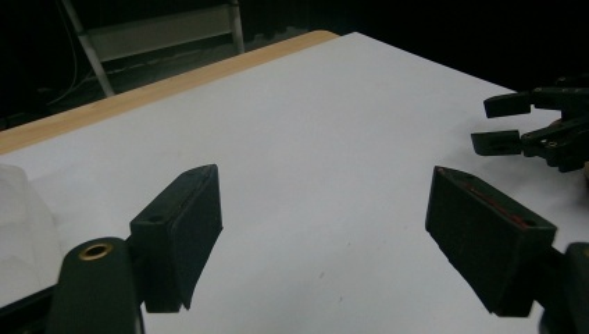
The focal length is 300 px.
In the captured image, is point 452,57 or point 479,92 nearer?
point 479,92

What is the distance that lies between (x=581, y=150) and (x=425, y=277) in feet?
0.536

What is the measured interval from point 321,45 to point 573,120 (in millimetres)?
381

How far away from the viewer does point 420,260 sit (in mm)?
238

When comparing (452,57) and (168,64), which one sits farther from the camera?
(168,64)

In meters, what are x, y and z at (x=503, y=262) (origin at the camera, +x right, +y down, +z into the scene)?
(0.048, 0.022, 0.069)

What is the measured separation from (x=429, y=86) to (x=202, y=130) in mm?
320

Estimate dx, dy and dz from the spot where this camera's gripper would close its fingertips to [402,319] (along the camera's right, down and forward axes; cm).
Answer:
(6.4, 9.7, 9.3)

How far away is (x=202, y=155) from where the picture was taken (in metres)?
0.326

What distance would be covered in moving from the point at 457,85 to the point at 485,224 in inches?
16.70

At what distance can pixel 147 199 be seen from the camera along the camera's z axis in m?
0.282

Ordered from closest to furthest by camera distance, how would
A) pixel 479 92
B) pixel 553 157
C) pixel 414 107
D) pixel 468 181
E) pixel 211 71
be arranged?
pixel 468 181 → pixel 553 157 → pixel 414 107 → pixel 479 92 → pixel 211 71

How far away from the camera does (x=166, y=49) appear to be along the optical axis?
1.750 m

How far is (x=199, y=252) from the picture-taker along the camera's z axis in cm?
8.1

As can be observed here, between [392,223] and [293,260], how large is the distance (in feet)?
0.305

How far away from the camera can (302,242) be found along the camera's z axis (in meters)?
0.249

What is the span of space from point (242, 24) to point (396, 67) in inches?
68.34

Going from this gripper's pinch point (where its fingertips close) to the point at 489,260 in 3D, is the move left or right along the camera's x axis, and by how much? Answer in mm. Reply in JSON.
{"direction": "right", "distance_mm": 38}

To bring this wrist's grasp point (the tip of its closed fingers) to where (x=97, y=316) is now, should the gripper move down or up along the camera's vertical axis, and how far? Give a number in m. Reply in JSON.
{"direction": "down", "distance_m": 0.016}

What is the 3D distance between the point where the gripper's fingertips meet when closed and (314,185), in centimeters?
18.1

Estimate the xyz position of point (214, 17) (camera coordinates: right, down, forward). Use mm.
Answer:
(-398, -745, 1492)

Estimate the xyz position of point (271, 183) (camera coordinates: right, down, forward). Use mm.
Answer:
(-23, 15, 297)

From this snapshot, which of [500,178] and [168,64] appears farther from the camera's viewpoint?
[168,64]

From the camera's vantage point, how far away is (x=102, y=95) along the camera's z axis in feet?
4.841

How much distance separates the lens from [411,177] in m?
0.302

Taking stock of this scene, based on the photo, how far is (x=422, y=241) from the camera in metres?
0.250

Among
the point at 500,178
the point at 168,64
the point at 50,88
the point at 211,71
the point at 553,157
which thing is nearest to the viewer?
the point at 553,157
